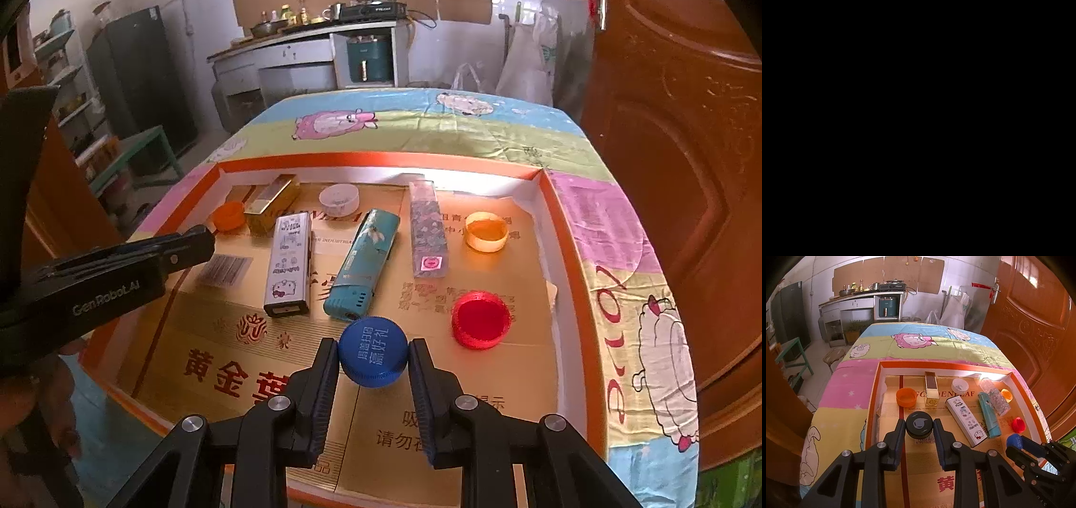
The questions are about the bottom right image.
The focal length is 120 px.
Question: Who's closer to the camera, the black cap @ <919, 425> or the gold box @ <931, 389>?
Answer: The black cap.

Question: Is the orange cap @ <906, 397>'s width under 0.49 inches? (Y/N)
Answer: N.

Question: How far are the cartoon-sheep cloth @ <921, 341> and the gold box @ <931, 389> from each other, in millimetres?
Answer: ~200 millimetres.

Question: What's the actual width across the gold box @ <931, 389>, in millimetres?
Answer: ~19 millimetres.

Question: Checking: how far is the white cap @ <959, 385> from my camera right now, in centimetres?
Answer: ~19.7 centimetres.

